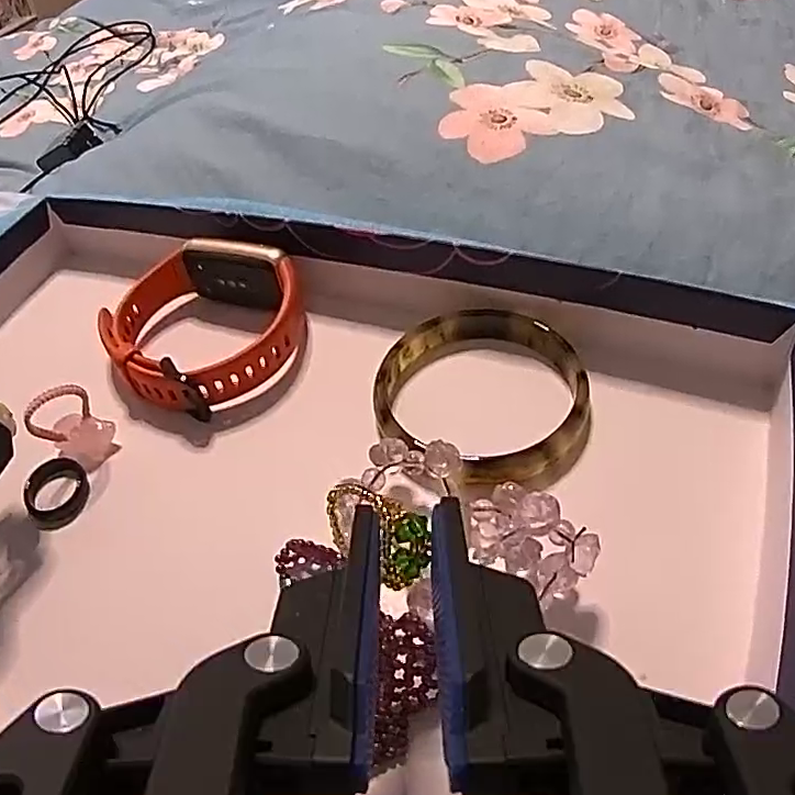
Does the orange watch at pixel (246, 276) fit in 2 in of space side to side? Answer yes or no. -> no
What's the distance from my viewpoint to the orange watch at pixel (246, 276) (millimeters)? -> I'd say 224 mm.
